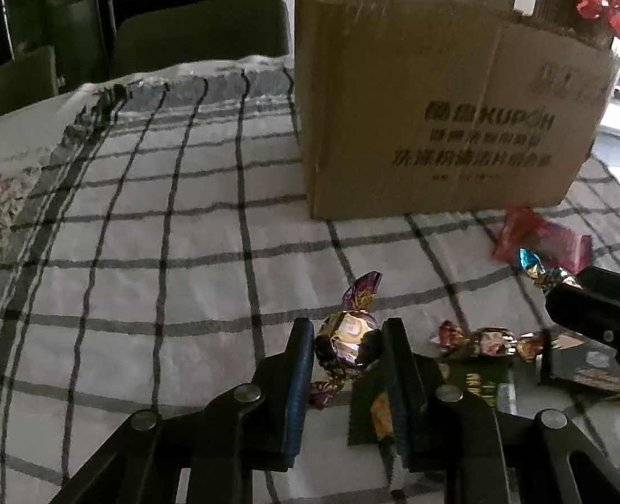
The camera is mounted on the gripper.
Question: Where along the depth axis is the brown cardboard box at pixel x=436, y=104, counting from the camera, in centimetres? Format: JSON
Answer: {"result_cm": 17.8}

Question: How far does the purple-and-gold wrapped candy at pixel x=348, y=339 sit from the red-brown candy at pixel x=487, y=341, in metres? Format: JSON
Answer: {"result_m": 0.093}

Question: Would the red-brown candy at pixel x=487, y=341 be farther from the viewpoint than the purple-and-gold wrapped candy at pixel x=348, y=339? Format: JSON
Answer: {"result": true}

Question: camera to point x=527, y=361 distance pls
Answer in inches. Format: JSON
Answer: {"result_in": 6.3}

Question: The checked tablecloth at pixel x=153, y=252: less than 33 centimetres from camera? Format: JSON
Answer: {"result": true}

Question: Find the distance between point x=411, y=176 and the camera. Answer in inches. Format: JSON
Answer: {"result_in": 8.6}

